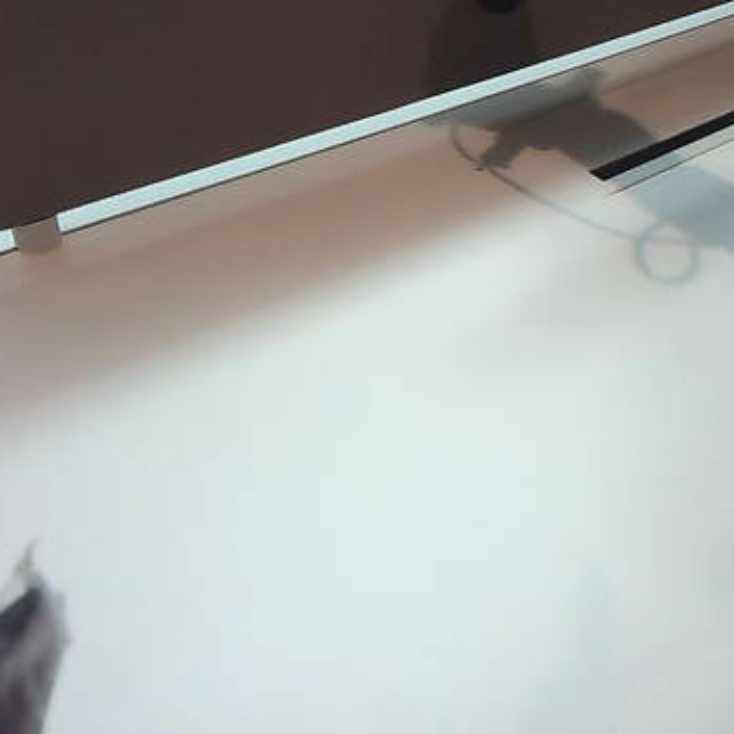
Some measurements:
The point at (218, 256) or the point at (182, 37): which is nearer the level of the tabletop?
the point at (218, 256)
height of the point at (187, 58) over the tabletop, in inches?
3.7 in
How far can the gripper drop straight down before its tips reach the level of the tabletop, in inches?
9.6 in
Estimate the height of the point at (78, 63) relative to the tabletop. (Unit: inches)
4.2 in
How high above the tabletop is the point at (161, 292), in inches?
0.0 in
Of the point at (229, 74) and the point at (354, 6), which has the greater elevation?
the point at (354, 6)
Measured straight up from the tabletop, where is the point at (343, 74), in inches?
2.3 in
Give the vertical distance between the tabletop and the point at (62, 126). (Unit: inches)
2.9 in
